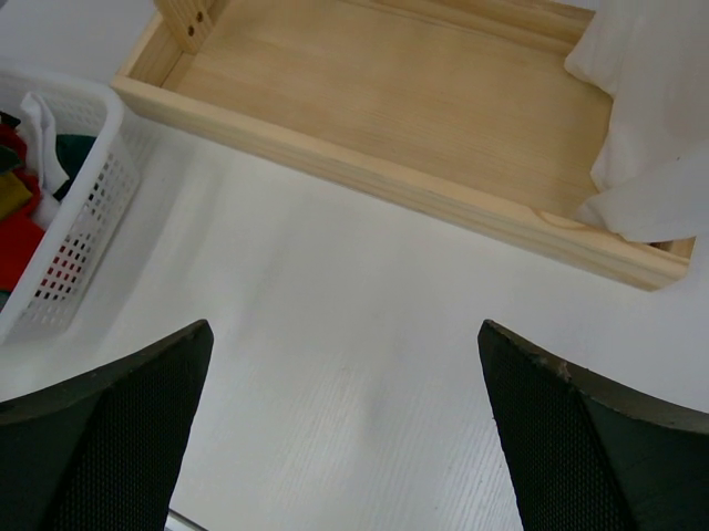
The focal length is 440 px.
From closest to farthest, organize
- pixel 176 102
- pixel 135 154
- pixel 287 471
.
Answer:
pixel 287 471
pixel 176 102
pixel 135 154

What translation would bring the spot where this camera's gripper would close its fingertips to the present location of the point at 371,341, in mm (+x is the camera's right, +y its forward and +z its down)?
(19, 246, 45)

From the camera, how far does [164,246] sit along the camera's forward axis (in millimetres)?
446

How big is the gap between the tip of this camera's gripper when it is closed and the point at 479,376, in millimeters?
264

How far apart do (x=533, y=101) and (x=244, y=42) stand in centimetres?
33.4

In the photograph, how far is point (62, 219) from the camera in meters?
0.347

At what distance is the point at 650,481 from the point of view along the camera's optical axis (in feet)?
0.216

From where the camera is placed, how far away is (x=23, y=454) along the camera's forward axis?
6.4 centimetres

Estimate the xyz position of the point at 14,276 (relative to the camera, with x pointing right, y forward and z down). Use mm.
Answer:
(-313, 395, 6)

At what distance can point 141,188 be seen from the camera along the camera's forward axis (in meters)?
0.469

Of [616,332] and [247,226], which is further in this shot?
[247,226]

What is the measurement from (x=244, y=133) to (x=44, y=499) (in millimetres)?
399

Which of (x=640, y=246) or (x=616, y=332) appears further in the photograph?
(x=616, y=332)

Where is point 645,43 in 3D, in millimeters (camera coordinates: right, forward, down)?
(232, 343, -180)

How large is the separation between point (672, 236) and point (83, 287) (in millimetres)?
516

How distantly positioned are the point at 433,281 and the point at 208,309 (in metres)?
0.218

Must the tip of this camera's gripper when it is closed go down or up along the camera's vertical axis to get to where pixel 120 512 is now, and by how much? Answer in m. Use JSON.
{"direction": "down", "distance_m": 0.031}

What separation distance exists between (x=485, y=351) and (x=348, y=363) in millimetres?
259

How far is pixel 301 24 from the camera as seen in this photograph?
505 millimetres

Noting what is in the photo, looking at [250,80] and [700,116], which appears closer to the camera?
[700,116]

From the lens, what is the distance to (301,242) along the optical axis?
0.430 m

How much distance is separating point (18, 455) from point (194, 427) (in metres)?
0.360

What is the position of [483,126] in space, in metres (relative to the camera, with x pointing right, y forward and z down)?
(0.132, 0.442, -0.146)

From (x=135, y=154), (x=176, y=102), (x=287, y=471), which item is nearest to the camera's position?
(x=287, y=471)

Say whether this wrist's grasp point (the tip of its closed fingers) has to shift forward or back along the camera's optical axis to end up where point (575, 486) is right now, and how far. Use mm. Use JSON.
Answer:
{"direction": "back", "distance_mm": 62}

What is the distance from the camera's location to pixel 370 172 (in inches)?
15.41

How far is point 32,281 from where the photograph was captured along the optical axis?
33.4cm
